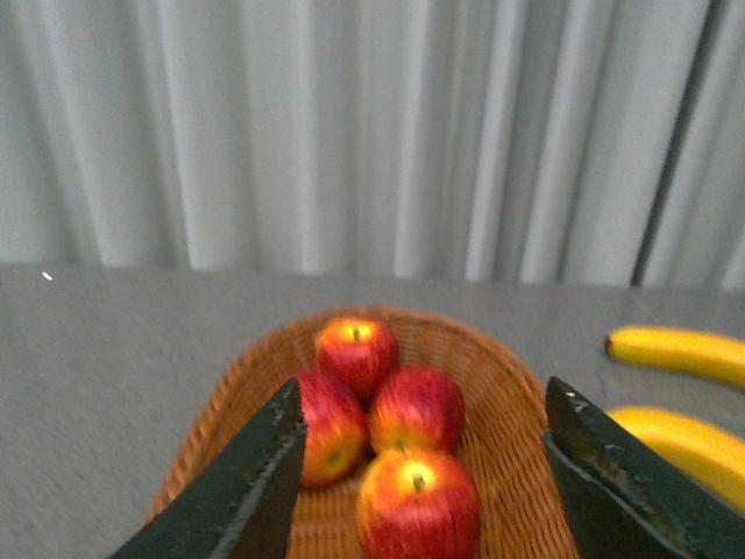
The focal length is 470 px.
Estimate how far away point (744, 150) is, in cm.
58.9
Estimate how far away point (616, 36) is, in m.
0.54
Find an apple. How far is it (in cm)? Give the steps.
Location: (417, 509)
Endpoints: (356, 503), (479, 503)
Size in the image = 479 - 356 = 123 px
Physical size ≈ 6.5 cm
Distance from the camera = focal length * physical size / size in the image = 470 * 6.5 / 123 = 24.8 cm
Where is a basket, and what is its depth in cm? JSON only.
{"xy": [524, 524], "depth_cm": 28.2}
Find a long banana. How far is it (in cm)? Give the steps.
Location: (707, 354)
Endpoints: (673, 369), (682, 329)
Size in the image = sqrt((682 - 673)^2 + (369 - 329)^2) = 41 px
Physical size ≈ 4.1 cm
Distance from the camera = focal length * physical size / size in the image = 470 * 4.1 / 41 = 47.0 cm
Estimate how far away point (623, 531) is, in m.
0.07
